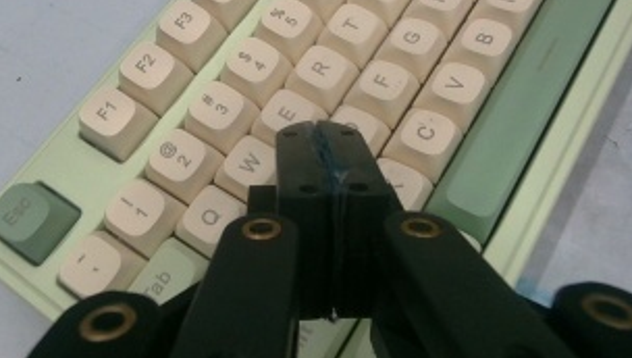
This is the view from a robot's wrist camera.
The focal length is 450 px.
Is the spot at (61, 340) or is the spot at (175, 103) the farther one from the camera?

The spot at (175, 103)

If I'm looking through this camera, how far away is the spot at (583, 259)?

Roughly 14.0cm

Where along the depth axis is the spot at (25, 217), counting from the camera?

Roughly 12.0cm

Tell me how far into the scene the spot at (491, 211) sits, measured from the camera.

Roughly 12.0cm

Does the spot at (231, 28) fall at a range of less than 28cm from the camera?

Yes

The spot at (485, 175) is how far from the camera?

Roughly 12.4cm

